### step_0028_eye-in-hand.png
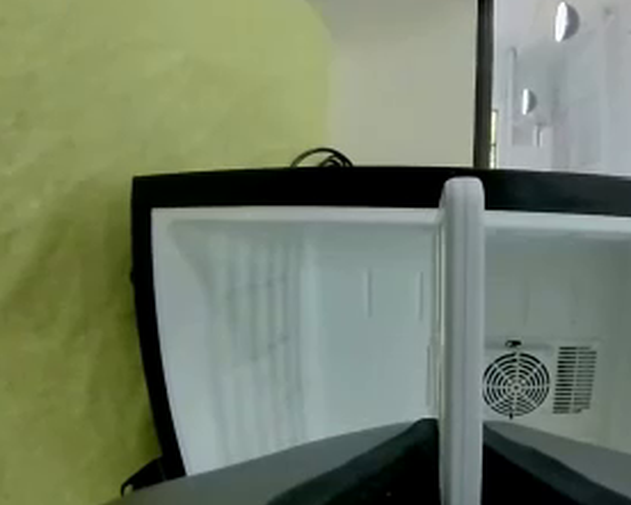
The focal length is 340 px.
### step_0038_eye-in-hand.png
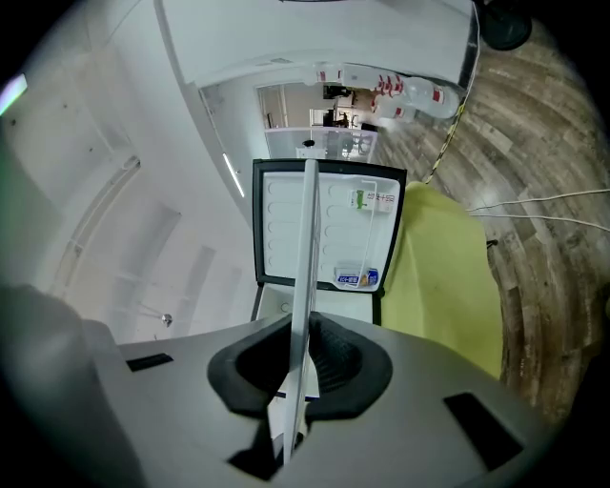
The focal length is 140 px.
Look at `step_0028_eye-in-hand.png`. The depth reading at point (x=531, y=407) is 12.7 inches.
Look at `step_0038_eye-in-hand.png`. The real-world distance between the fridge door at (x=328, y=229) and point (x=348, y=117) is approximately 149.6 inches.
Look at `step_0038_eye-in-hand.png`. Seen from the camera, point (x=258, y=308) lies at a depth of 19.0 inches.
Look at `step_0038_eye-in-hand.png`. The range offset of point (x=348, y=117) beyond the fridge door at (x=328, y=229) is 89.9 inches.
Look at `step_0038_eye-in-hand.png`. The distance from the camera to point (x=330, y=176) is 14.3 inches.
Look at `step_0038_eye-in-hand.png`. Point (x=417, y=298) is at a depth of 11.9 inches.
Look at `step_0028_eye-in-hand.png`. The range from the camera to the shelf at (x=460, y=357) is 3.1 inches.
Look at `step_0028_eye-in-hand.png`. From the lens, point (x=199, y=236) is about 10.0 inches away.
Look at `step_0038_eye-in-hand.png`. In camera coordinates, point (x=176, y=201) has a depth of 56.3 inches.
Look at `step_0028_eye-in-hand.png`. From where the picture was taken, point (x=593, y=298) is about 11.4 inches away.
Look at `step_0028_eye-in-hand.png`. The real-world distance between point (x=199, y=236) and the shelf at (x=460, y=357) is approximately 8.4 inches.
